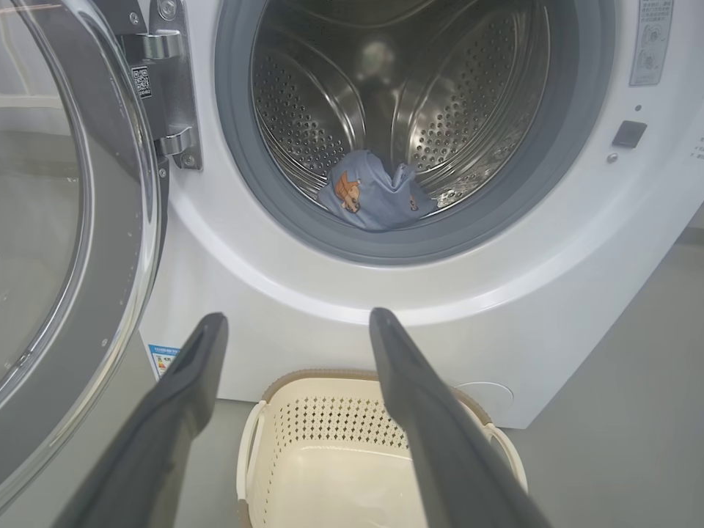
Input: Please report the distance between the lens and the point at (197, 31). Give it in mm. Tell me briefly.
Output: Around 255 millimetres.
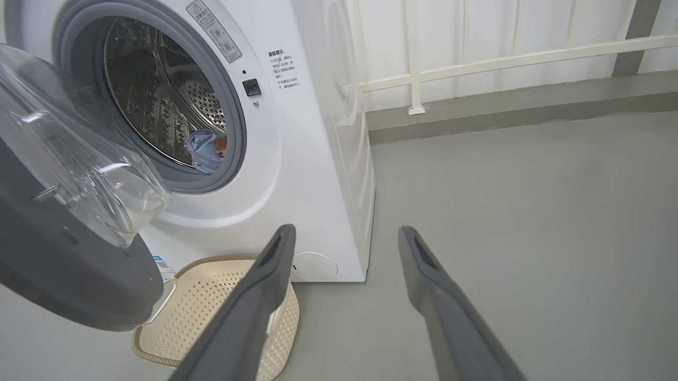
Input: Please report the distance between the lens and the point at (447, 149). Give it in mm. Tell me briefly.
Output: Around 972 millimetres.
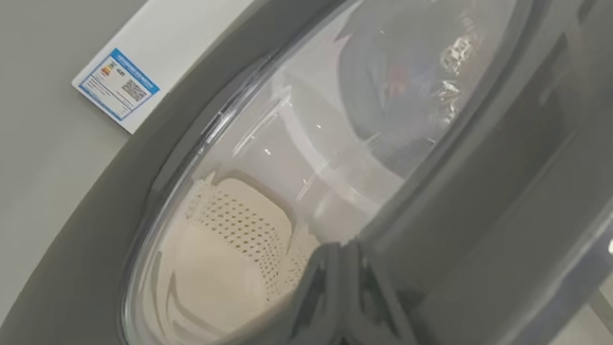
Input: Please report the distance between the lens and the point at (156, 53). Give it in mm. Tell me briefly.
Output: Around 607 millimetres.
